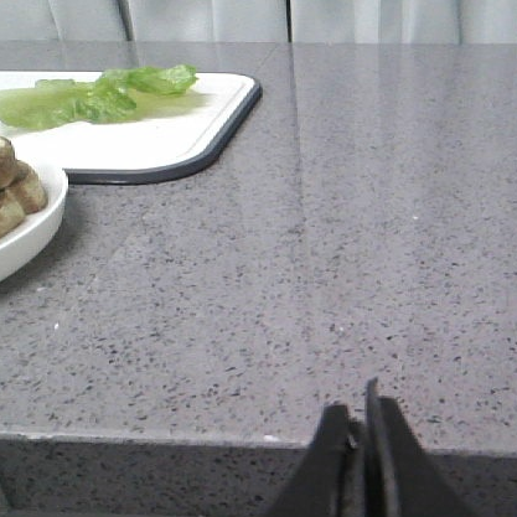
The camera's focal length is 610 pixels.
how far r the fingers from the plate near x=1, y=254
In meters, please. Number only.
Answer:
0.212
